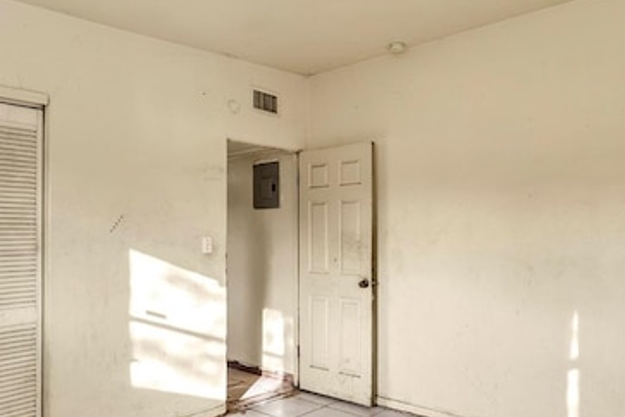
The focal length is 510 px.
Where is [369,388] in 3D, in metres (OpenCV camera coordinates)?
(0.47, 1.45, 4.02)

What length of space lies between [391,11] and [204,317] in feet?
8.35

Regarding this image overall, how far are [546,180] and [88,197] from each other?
293cm

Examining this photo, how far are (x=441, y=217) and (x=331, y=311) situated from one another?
1290 millimetres

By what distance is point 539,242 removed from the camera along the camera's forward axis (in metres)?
3.19

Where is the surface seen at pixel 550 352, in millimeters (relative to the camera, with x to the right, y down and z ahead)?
(1524, 920, 3104)

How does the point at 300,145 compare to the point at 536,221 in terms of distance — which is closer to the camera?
the point at 536,221

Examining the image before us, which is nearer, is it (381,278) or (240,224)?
(381,278)

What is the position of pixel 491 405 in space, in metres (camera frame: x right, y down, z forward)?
(1.24, 1.36, 3.37)

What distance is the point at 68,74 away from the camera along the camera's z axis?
338 cm

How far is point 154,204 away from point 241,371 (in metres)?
2.37

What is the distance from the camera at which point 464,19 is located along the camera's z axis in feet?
11.2

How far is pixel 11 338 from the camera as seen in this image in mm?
3117

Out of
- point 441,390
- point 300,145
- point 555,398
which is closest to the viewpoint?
point 555,398

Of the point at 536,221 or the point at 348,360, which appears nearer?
the point at 536,221

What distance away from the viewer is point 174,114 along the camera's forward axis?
3.85m

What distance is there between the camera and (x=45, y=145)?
3291 millimetres

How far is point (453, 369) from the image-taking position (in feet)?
11.8

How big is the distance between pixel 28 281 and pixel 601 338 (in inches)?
136

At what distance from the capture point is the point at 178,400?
3.74 meters

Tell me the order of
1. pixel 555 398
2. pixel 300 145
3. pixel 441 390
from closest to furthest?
pixel 555 398, pixel 441 390, pixel 300 145

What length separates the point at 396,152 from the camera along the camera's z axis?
4.03 metres

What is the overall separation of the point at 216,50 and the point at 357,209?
5.35 feet
